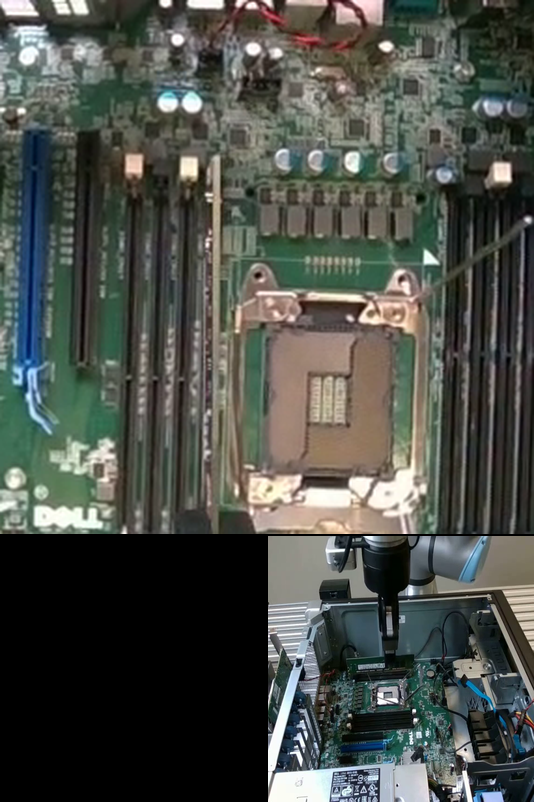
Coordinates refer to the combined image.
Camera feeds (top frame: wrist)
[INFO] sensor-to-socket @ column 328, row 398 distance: 0.294m
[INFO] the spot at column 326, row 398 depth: 0.294m
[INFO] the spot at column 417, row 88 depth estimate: 0.299m
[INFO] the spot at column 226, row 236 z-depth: 0.290m
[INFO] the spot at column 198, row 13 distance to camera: 0.279m
